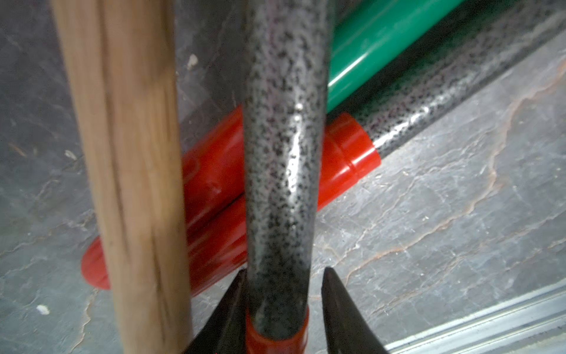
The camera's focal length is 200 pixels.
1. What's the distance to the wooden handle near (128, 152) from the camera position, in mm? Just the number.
51
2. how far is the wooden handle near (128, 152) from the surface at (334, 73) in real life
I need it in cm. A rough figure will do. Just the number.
6
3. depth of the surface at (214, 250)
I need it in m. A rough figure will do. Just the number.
0.08
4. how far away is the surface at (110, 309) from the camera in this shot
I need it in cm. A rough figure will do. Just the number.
12
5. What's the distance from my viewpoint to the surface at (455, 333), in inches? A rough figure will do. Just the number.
6
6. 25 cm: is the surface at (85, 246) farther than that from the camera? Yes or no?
No.
